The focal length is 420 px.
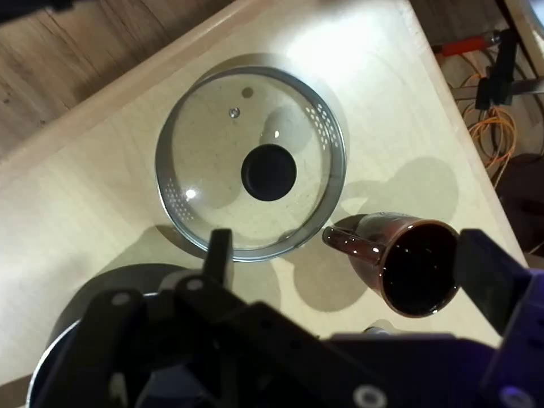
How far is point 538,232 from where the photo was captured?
1.701 metres

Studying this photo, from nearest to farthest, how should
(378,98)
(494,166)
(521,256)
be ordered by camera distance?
(378,98) → (521,256) → (494,166)

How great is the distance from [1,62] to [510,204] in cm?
176.0

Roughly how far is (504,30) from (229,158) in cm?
41.5

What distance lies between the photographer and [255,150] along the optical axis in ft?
1.277

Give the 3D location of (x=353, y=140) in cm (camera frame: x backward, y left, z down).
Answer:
(-50.3, -9.9, -7.6)

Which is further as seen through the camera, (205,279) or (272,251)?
(272,251)

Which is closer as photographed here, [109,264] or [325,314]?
[109,264]

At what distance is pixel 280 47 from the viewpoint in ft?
1.493

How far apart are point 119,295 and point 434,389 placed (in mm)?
76

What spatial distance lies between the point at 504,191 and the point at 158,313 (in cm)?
176.3

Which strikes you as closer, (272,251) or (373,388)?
(373,388)

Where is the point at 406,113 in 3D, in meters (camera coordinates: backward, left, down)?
(-0.518, -0.167, -0.113)

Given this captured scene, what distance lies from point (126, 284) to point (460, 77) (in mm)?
1257

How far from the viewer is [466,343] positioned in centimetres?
9.6

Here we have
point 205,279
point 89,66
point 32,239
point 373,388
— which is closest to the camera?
point 373,388

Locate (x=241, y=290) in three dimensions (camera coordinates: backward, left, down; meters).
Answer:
(-0.498, 0.036, 0.104)

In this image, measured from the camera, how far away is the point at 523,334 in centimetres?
8.9

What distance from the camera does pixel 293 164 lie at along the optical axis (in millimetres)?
400

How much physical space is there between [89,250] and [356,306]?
0.334 meters

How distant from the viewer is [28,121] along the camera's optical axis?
111.8 centimetres

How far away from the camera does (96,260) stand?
446 millimetres

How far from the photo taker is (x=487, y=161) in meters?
1.564
